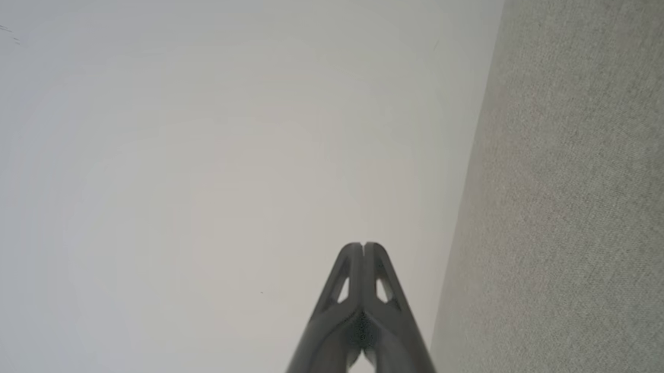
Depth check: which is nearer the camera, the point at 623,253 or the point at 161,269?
point at 623,253

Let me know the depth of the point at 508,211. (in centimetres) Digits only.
28

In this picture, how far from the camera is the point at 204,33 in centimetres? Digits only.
54

